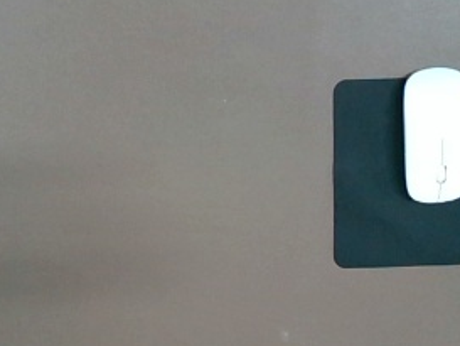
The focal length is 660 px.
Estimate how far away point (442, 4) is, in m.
0.532
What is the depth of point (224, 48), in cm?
53.8
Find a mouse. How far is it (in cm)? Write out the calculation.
Location: (437, 93)
Opposite edges: (439, 68), (439, 201)
Apparent size = 201 - 68 = 133 px
True size ≈ 10.9 cm
Depth = focal length * true size / apparent size = 660 * 10.9 / 133 = 54.1 cm
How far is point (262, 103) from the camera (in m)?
0.546
